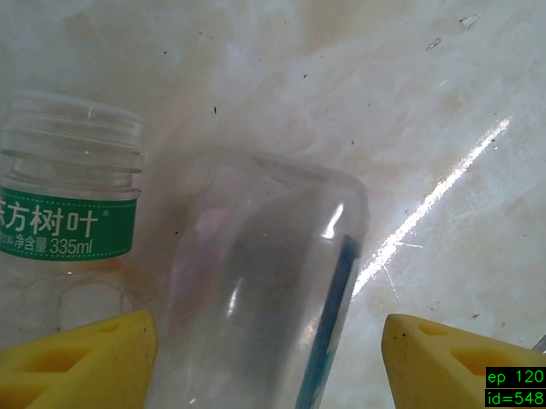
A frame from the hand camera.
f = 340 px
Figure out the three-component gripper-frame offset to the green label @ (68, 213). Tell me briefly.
Should be 5.9cm to the left, 2.8cm up and 1.7cm forward.
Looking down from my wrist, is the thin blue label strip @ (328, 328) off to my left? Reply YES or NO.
NO
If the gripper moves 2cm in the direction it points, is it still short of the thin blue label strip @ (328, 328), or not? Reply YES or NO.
YES
